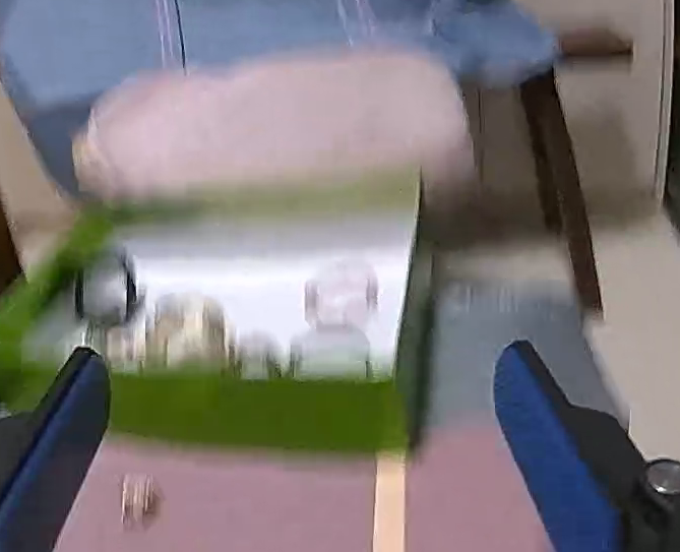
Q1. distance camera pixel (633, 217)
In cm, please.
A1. About 125.9 centimetres from the camera.

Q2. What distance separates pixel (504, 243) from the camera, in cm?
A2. It's roughly 124.6 centimetres from the lens.

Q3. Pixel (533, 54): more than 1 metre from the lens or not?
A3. no

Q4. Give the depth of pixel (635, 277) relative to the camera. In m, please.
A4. I'd say 1.099 metres.

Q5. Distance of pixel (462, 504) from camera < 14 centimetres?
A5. no

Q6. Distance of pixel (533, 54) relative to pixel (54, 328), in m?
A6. Around 0.746 metres, point to point.

